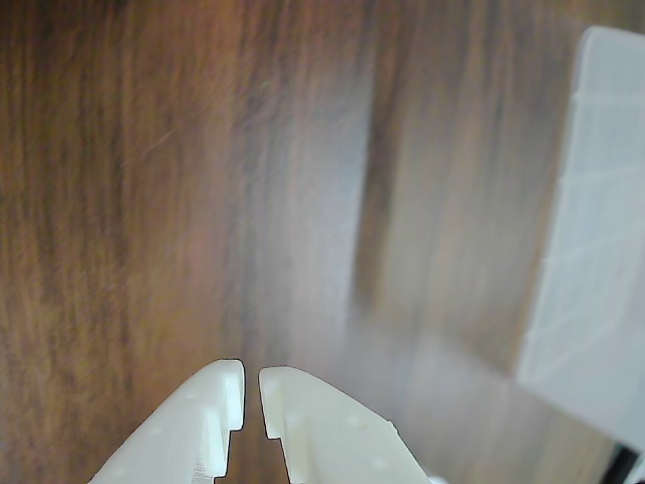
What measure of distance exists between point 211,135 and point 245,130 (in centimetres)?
2.1

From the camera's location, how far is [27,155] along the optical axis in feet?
0.436

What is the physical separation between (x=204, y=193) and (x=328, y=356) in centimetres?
15.2

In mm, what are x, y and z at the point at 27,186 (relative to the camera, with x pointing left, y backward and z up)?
(161, -135, 31)

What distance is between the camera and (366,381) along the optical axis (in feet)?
0.693

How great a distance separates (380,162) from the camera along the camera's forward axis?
18.1 cm

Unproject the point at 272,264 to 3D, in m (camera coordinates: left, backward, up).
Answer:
(0.030, -0.175, -0.016)

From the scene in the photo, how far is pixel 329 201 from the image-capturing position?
177 millimetres

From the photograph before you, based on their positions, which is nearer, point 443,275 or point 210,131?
point 210,131

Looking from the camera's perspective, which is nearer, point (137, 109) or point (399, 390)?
point (137, 109)

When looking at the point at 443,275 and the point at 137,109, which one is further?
the point at 443,275

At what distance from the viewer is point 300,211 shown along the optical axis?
17.3 cm

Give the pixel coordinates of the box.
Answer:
[595,232]

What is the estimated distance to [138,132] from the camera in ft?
0.471

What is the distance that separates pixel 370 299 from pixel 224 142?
0.506 ft

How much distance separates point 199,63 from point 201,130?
3.8 centimetres

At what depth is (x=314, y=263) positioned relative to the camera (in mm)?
182

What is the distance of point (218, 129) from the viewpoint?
153 mm
